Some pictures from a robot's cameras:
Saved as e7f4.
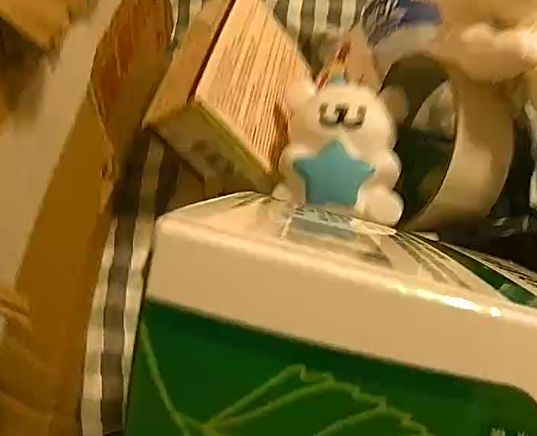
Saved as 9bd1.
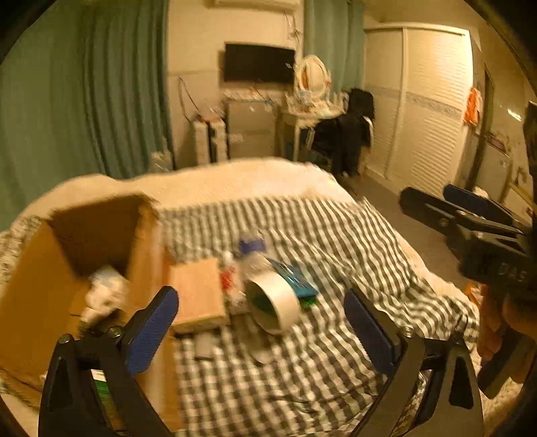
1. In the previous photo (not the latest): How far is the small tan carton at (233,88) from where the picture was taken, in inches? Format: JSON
{"value_in": 8.4}
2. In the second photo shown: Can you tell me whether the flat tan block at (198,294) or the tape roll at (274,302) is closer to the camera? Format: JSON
{"value": "tape roll"}
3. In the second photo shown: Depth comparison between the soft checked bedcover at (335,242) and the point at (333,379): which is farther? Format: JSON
{"value": "soft checked bedcover at (335,242)"}
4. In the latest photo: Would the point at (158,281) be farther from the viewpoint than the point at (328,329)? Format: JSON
{"value": false}
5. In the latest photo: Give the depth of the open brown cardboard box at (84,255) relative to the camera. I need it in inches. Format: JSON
{"value_in": 10.6}
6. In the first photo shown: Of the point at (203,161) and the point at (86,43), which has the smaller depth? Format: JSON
{"value": "point at (86,43)"}
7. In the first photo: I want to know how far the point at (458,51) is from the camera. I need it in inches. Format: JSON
{"value_in": 6.7}
